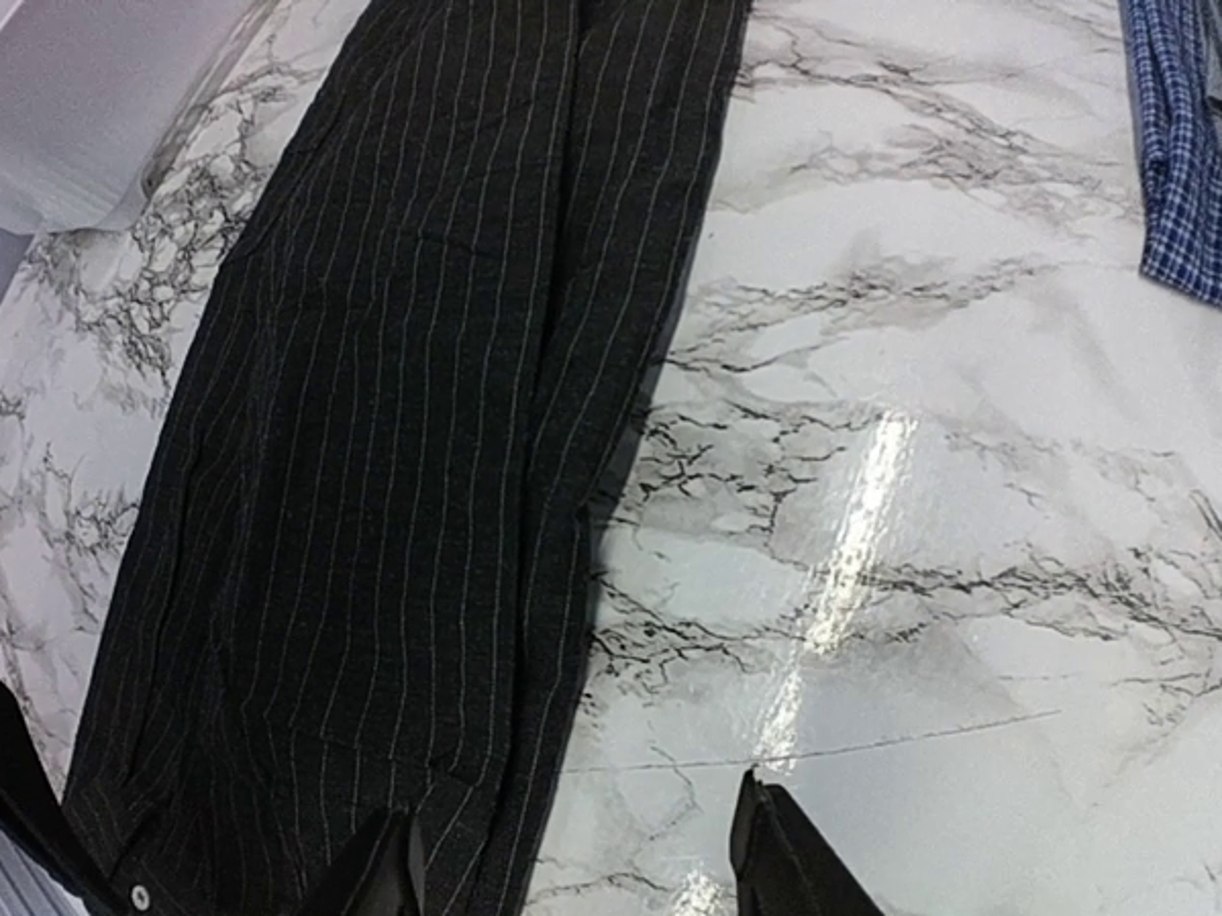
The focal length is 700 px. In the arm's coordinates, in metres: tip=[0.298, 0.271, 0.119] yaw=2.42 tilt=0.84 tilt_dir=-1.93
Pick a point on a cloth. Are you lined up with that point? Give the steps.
Cloth: pixel (345, 633)
Where the gripper would land, going straight down: (696, 768)
Gap right in the image: about -0.121 m
Gap up in the image: about 0.045 m
Image right, in the arm's axes = (cos(yaw), sin(yaw)) = (cos(2.42), sin(2.42)) = (-0.751, 0.661)
Image up, in the arm's axes = (-sin(yaw), cos(yaw)) = (-0.661, -0.751)
Move = gap right * image right + gap up * image up = -0.121 * (-0.751, 0.661) + 0.045 * (-0.661, -0.751) = (0.061, -0.114) m
Goal = tip + move = (0.298, 0.271) + (0.061, -0.114) = (0.359, 0.157) m
Distance to move = sqrt(0.061^2 + (-0.114)^2) = 0.129 m
Lined up (within 0.02 m)? 0.129 >= 0.02, so no
